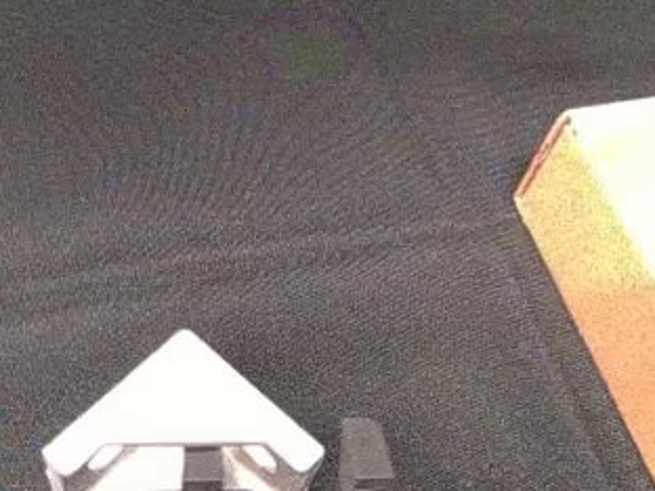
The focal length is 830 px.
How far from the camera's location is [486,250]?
244mm

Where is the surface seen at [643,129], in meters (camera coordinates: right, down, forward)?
(0.085, -0.032, 0.234)

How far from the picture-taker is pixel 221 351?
0.699 ft

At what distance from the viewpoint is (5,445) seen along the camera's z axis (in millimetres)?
190

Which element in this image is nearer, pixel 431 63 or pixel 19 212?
pixel 19 212

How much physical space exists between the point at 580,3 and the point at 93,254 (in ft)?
0.66

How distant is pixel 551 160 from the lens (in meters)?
0.23

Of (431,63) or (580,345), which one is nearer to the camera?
(580,345)

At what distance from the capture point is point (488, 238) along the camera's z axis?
0.25 meters

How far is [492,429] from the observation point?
21.6cm

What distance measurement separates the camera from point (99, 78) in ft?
0.82

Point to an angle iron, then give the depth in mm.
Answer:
(177, 418), 152 mm

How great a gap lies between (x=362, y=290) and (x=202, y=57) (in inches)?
3.69

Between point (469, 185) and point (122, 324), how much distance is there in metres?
0.11

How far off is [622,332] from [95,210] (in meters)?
0.14

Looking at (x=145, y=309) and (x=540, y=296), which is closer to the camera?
(x=145, y=309)

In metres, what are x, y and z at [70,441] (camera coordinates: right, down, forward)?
(-0.046, 0.035, 0.147)

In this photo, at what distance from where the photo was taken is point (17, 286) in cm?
21.1
